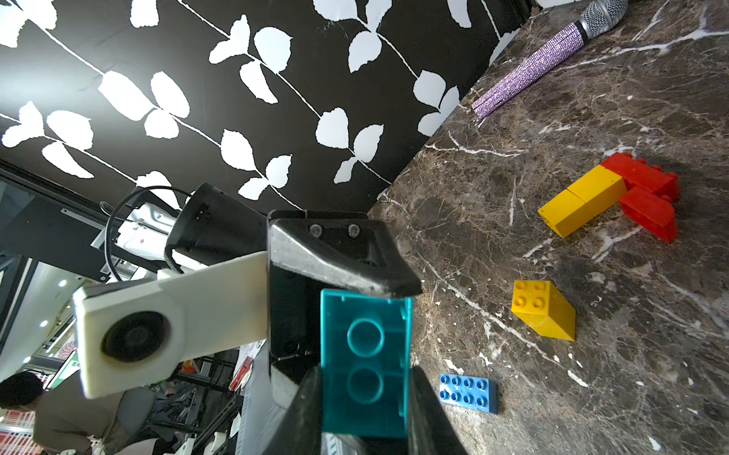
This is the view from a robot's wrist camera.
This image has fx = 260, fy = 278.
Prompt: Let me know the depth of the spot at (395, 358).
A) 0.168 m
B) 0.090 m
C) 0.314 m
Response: B

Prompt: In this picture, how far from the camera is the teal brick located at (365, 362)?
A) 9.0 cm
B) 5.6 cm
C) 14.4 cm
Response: A

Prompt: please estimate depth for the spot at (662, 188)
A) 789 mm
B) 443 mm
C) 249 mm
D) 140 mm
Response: C

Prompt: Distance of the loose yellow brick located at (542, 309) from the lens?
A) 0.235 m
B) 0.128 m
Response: A

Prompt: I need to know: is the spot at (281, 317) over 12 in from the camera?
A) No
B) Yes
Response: A

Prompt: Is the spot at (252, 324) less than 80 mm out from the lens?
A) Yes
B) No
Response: B

